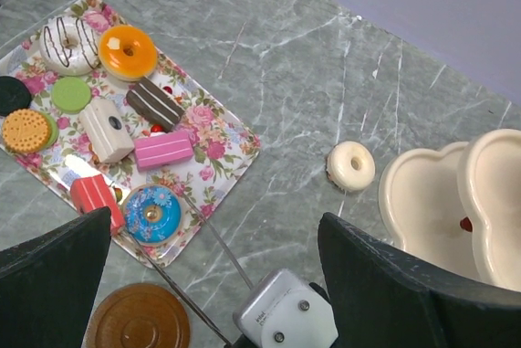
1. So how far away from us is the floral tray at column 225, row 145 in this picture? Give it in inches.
18.4 in
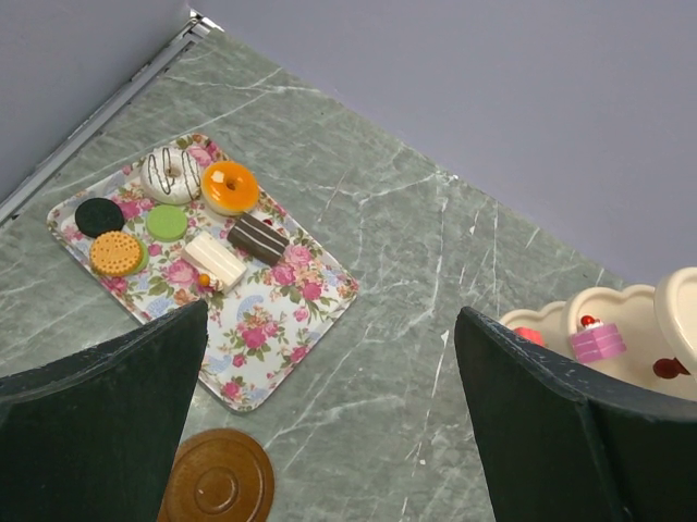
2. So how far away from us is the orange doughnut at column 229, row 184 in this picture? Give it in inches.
20.1 in
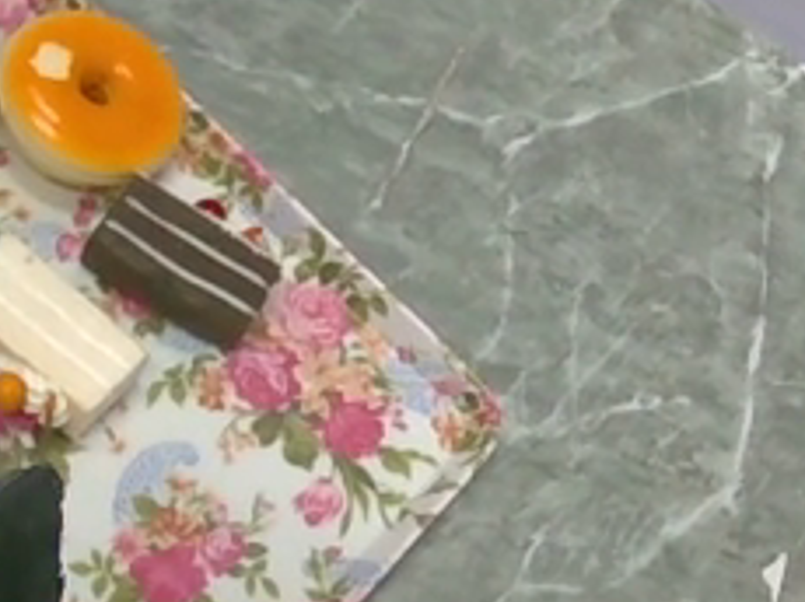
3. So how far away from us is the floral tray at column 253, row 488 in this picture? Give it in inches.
19.8 in
